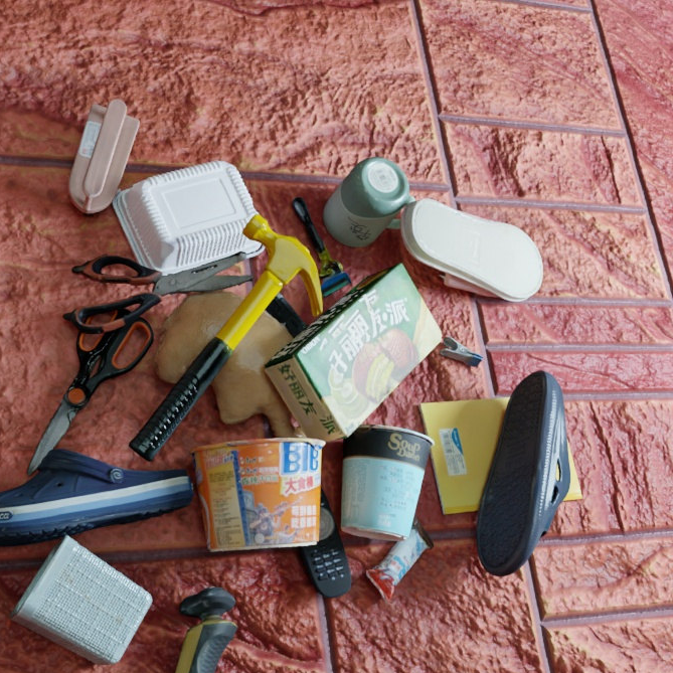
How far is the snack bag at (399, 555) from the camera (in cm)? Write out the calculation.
Edge pixels: (427, 534), (376, 587)
Actual size ≈ 8.8 cm
Size in pixels = sqrt((427 - 376)^2 + (587 - 534)^2) = 74 px
Focal length ≈ 920 px
Distance = focal length * actual size / size in pixels = 920 * 8.8 / 74 = 109.4 cm
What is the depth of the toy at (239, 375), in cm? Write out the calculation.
Edge pixels: (160, 335), (300, 431)
Actual size ≈ 20.1 cm
Size in pixels = sqrt((300 - 160)^2 + (431 - 335)^2) = 170 px
Distance = focal length * actual size / size in pixels = 920 * 20.1 / 170 = 108.8 cm
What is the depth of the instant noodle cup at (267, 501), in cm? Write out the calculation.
Edge pixels: (195, 485), (321, 485)
Actual size ≈ 13.7 cm
Size in pixels = 321 - 195 = 126 px
Distance = focal length * actual size / size in pixels = 920 * 13.7 / 126 = 100.0 cm
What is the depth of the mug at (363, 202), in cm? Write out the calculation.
Edge pixels: (399, 166), (338, 241)
Actual size ≈ 12.6 cm
Size in pixels = sqrt((399 - 338)^2 + (241 - 166)^2) = 97 px
Distance = focal length * actual size / size in pixels = 920 * 12.6 / 97 = 119.5 cm
